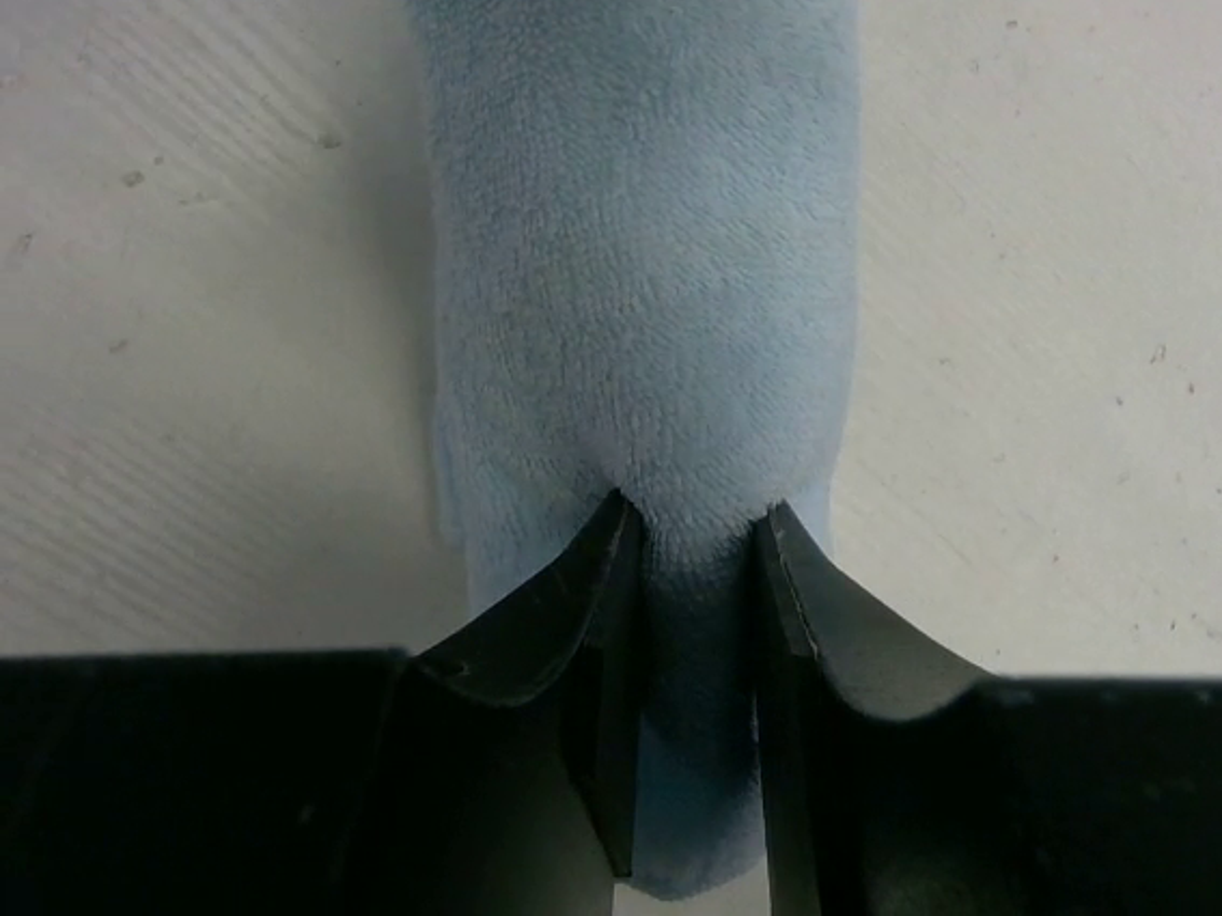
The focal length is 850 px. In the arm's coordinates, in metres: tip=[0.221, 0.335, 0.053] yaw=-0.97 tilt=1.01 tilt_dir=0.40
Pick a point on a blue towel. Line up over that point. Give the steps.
Blue towel: at (639, 44)
Going straight down, the gripper lands at: (699, 514)
Offset right in the image ≈ -0.017 m
Offset up in the image ≈ 0.075 m
Image right, in the arm's axes = (cos(yaw), sin(yaw)) = (cos(-0.97), sin(-0.97)) = (0.565, -0.825)
Image up, in the arm's axes = (-sin(yaw), cos(yaw)) = (0.825, 0.565)
Move = offset right * image right + offset up * image up = -0.017 * (0.565, -0.825) + 0.075 * (0.825, 0.565) = (0.052, 0.056) m
Target = tip + move = (0.221, 0.335) + (0.052, 0.056) = (0.273, 0.391) m
Length of the move = sqrt(0.052^2 + 0.056^2) = 0.076 m
Already lined up (within 0.02 m)? 0.076 >= 0.02, so no
